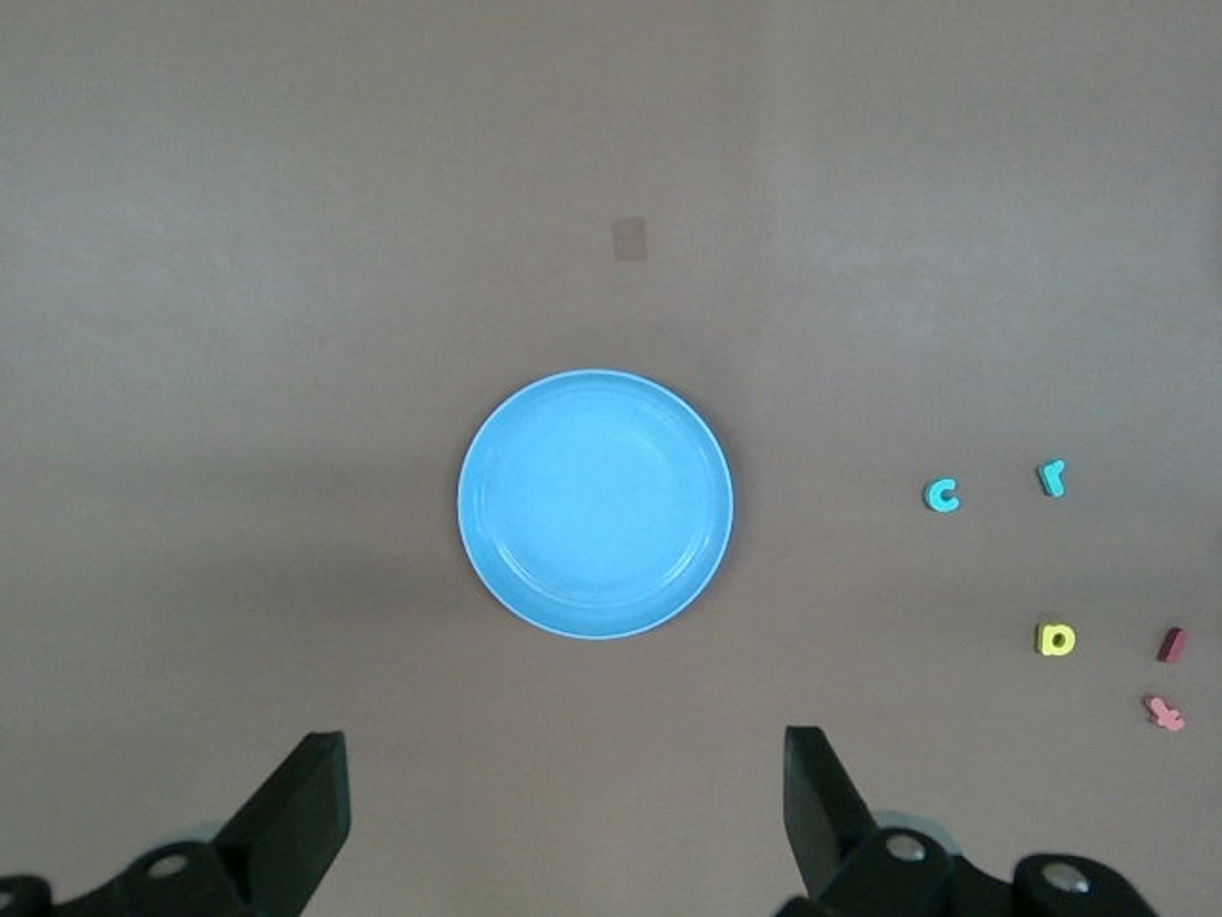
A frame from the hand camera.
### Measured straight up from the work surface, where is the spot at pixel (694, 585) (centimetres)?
about 2.1 centimetres

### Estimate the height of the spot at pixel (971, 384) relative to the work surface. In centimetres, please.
about 0.0 centimetres

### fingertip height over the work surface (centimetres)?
about 39.4 centimetres

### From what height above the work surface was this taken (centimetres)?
about 54.7 centimetres

